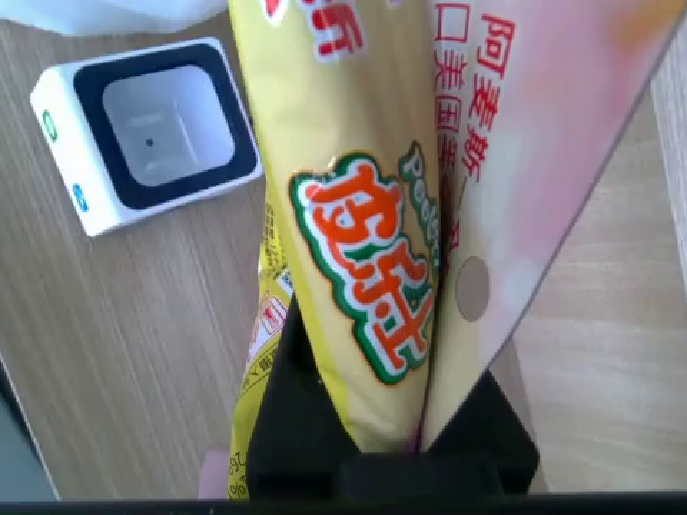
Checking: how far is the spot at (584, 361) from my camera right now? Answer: 42.7 centimeters
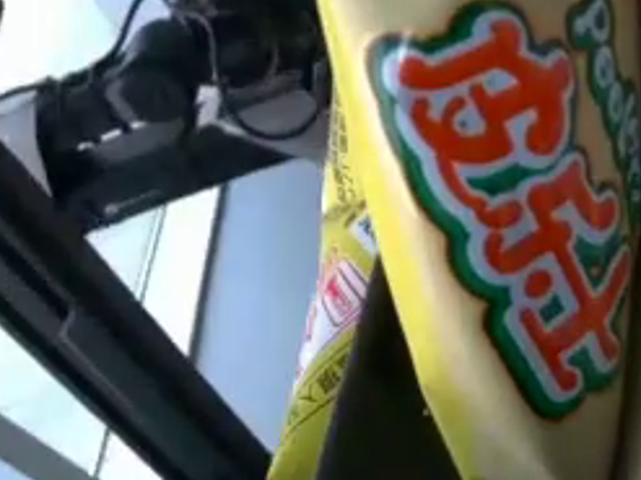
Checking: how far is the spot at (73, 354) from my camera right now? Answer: 39.0 centimeters
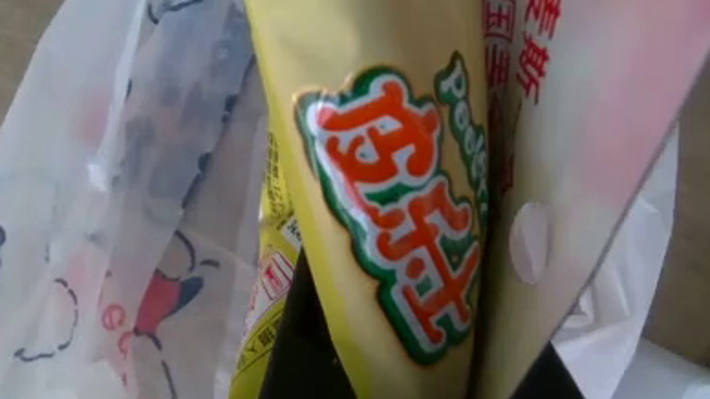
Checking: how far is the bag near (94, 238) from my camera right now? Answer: 21.9 centimeters
